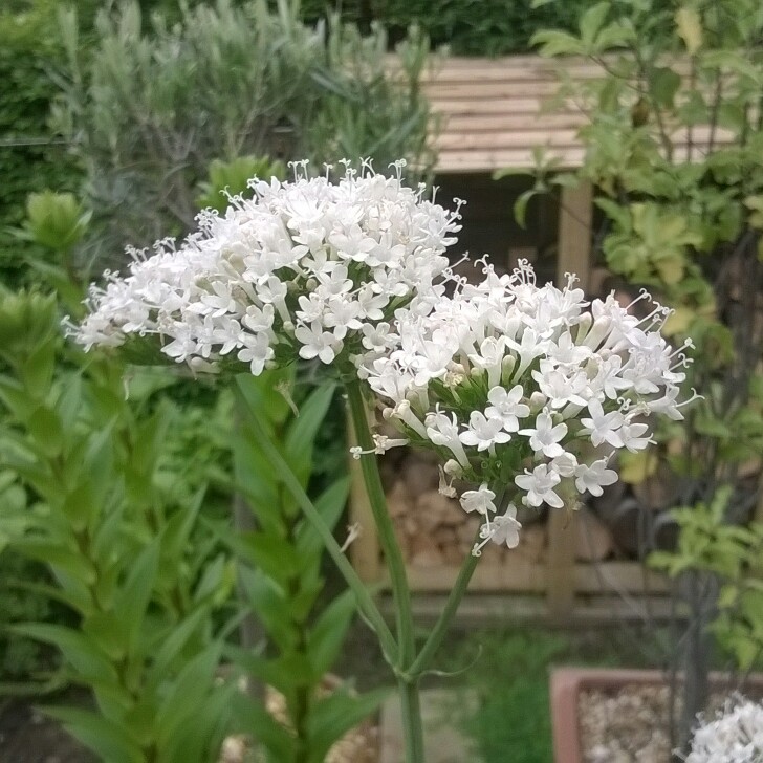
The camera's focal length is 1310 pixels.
Operator: Roughly how much farther back than the white flower cluster at pixel column 283, row 275 is point column 283, row 117?
1) 0.07 metres
2) 0.04 metres
3) 0.17 metres
4) 0.11 metres
Robot: 1
Operator: What's the camera-distance offset of point column 164, row 125 beyond point column 323, row 332?
1) 0.06 metres
2) 0.09 metres
Robot: 1
Operator: What is the direct line distance between the white flower cluster at pixel column 283, row 275 and the umbel of white flowers at pixel column 405, row 333?
1) 0.04 metres
2) 0.02 metres
Robot: 2
Operator: So how far away from us is the umbel of white flowers at pixel column 405, row 333 in this picture?
1) 0.12 metres
2) 0.20 metres
Robot: 2
Operator: Determine whether point column 31, row 396 is positioned at a distance of less than 0.1 metres from the camera.
1) No
2) Yes
Robot: 1
Operator: How much distance lies between point column 31, row 396 and point column 164, row 125, point to point?
1) 0.07 metres
2) 0.04 metres
Robot: 1
